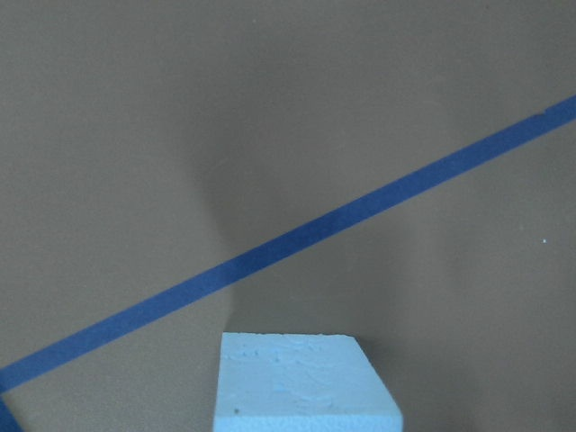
Looking at this photo, what's the depth of pixel 114,353?
Answer: 17.7 centimeters
How far would I have to move to get from pixel 26,382 to pixel 395,202 in a straight line?
Answer: 17.4 centimeters
If you stretched a string from pixel 333,271 straight to pixel 114,353, how long would it be?
Answer: 9.9 centimeters
Quick one: depth of pixel 441,50?
Answer: 17.0 centimeters
What depth would a depth sensor at the camera report for pixel 395,202?
Answer: 17.9 centimeters
how far apart pixel 461,63 and pixel 153,148
Answer: 13.0 centimeters
Please verify whether the lens is less than 8 centimeters from pixel 26,382. True or false?
Answer: false
